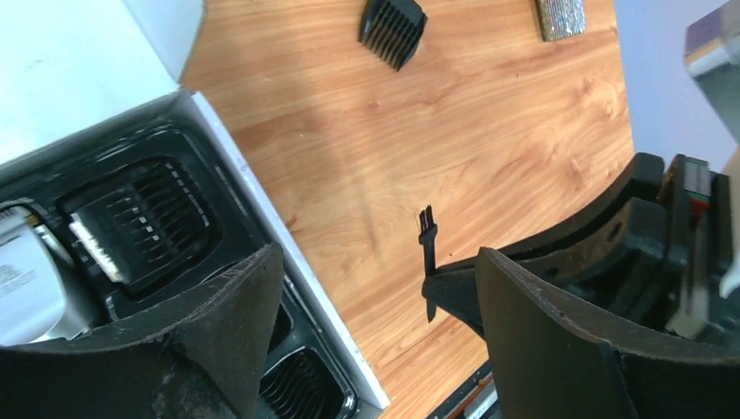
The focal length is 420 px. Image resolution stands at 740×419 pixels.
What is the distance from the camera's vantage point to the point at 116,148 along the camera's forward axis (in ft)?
0.57

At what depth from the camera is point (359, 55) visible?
29.8cm

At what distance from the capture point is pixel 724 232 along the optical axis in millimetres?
117

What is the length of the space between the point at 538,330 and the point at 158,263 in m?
0.16

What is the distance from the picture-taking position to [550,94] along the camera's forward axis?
1.437 feet

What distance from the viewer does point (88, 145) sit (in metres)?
0.17

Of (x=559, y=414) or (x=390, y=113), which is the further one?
(x=390, y=113)

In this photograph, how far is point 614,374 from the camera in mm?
62

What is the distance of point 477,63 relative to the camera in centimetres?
37.0

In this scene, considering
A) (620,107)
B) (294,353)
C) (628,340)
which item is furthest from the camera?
(620,107)

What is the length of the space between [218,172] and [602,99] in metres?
0.49

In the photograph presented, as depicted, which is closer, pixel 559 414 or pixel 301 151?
pixel 559 414

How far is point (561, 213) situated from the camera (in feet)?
1.51

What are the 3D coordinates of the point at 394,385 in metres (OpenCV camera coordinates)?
(0.020, 0.142, 0.332)

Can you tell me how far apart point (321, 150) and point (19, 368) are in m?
0.25

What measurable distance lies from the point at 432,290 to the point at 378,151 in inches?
5.20

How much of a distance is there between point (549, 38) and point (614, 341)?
0.43m

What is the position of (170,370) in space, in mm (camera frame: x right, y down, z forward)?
(-33, 27, 70)

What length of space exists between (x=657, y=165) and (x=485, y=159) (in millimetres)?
238

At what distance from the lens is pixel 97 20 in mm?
160

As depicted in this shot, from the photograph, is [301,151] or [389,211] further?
[389,211]

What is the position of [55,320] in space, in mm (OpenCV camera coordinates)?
(-125, 44, 167)

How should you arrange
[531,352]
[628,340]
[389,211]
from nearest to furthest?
[628,340] < [531,352] < [389,211]
